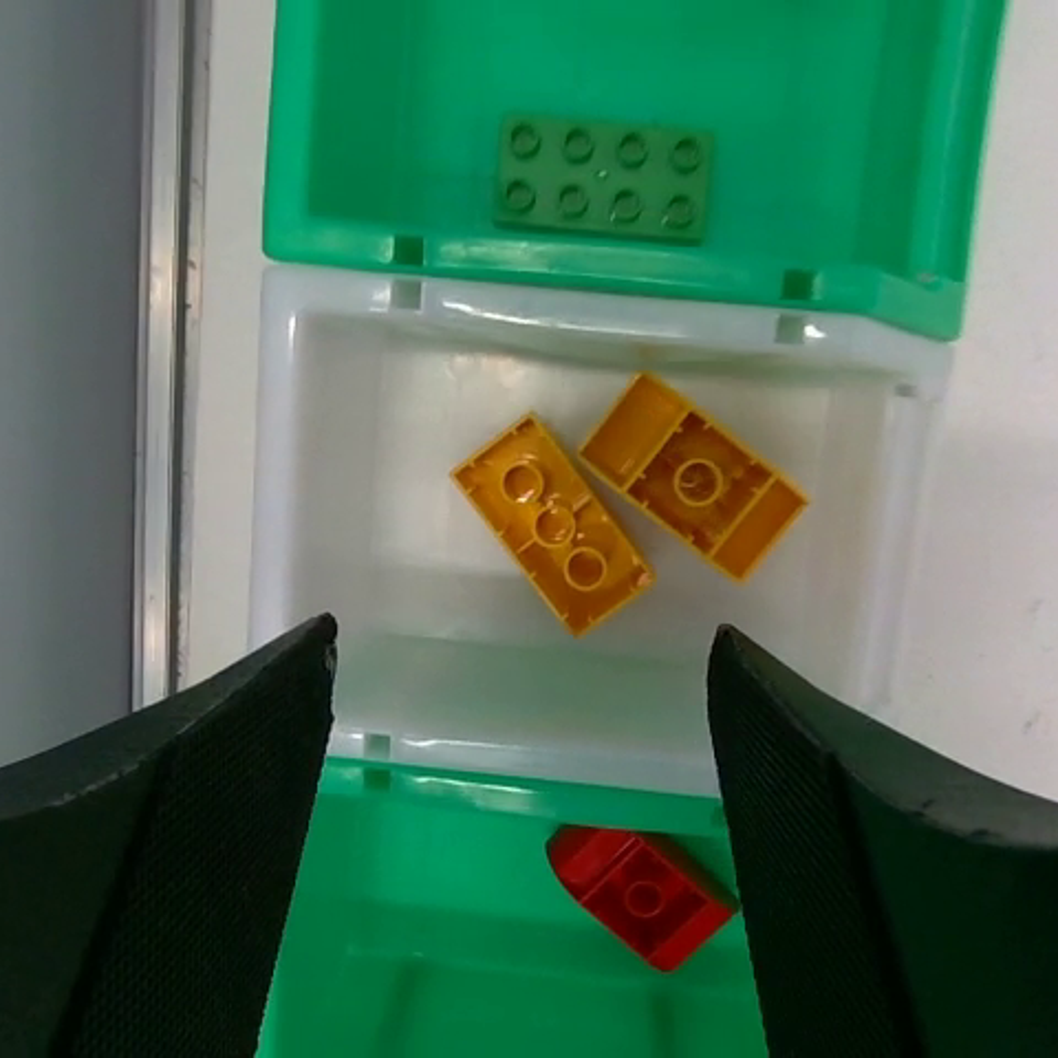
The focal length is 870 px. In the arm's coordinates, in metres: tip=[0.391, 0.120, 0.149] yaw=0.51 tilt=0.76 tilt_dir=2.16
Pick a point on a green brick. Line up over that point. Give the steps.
Green brick: at (596, 177)
Where the gripper would land: (561, 547)
Gap right in the picture ~ 0.008 m
Gap up in the picture ~ 0.110 m
Picture right, in the arm's axes = (cos(yaw), sin(yaw)) = (cos(0.51), sin(0.51)) = (0.873, 0.488)
Picture up, in the arm's axes = (-sin(yaw), cos(yaw)) = (-0.488, 0.873)
Move = gap right * picture right + gap up * picture up = 0.008 * (0.873, 0.488) + 0.110 * (-0.488, 0.873) = (-0.047, 0.100) m
New position = tip + move = (0.391, 0.120) + (-0.047, 0.100) = (0.344, 0.220) m
Distance to move = sqrt((-0.047)**2 + 0.100**2) = 0.110 m
Already lined up (within 0.02 m)? 0.110 >= 0.02, so no
